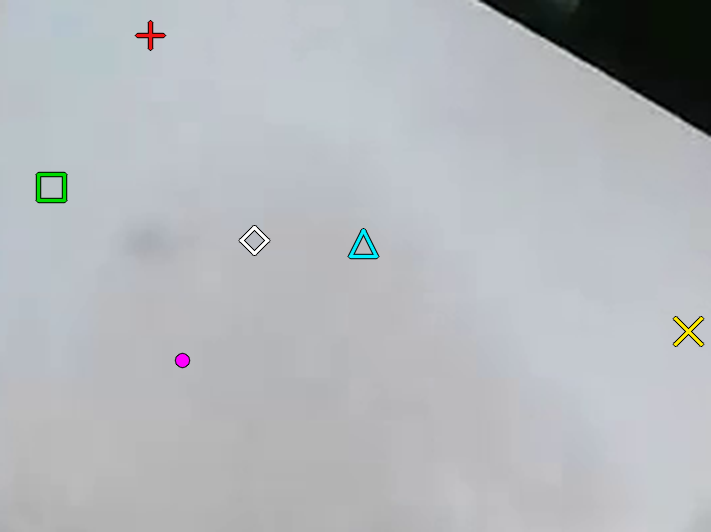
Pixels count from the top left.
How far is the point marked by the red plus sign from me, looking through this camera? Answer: ~414 mm
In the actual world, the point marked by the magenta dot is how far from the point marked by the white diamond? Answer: ~53 mm
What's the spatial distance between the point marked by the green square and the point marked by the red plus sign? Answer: ~84 mm
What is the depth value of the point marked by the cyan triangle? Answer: ~374 mm
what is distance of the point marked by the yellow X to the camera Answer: ~392 mm
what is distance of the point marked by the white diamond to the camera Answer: ~359 mm
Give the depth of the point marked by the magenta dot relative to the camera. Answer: ~321 mm
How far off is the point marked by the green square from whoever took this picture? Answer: ~351 mm
